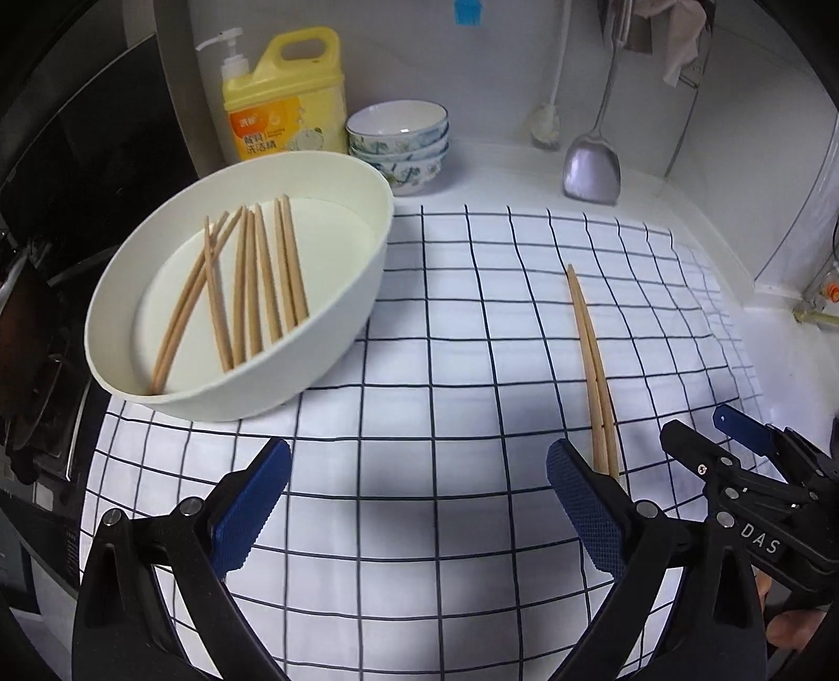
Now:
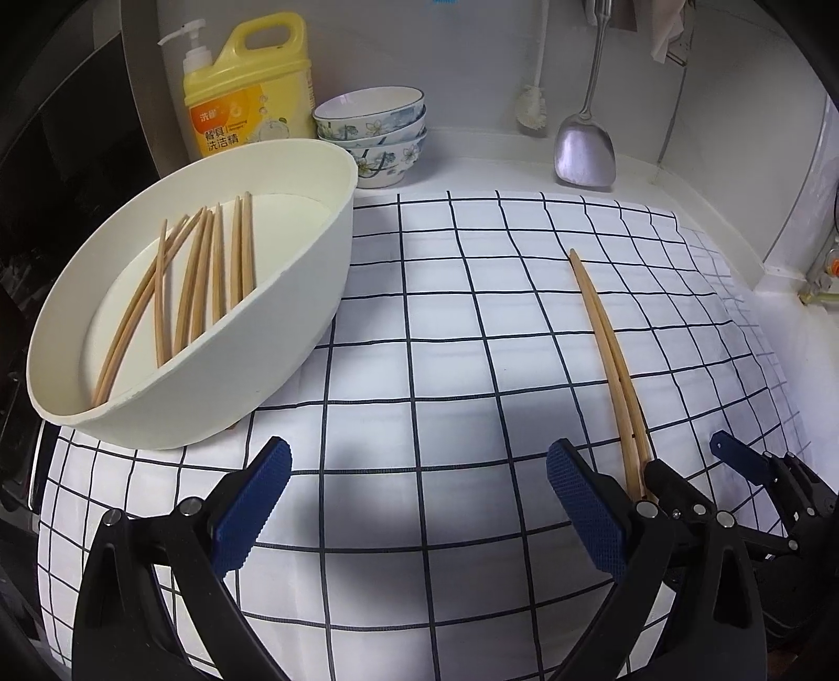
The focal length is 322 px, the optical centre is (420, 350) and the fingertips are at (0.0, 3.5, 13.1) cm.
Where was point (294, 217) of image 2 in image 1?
[333, 228]
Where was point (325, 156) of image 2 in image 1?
[362, 176]
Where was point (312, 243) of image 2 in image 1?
[358, 275]
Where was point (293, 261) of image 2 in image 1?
[342, 291]
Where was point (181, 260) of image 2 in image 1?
[228, 255]
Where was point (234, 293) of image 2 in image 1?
[284, 291]
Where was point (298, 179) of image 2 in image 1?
[334, 189]
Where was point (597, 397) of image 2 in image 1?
[576, 393]
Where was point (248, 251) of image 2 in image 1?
[293, 254]
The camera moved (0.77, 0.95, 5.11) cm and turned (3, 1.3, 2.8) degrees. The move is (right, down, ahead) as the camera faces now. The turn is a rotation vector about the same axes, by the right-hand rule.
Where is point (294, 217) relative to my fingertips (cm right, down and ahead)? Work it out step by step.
Same point in image 1: (333, 228)
Lens distortion: too large to triangulate
Depth: about 24.1 cm
Right of the camera: about -10.6 cm
Down from the camera: about -11.3 cm
Offset = (right, down, depth) - fingertips = (-10.6, -11.3, 24.1) - (0.0, 3.5, 13.1) = (-10.6, -14.8, 11.0) cm
Between the fingers? no
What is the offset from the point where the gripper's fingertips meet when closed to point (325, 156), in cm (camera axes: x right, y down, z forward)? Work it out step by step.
Same point in image 1: (362, 176)
Lens distortion: too large to triangulate
Depth: about 21.3 cm
Right of the camera: about -7.4 cm
Down from the camera: about -15.4 cm
Offset = (right, down, depth) - fingertips = (-7.4, -15.4, 21.3) - (0.0, 3.5, 13.1) = (-7.4, -18.9, 8.2) cm
Between the fingers? no
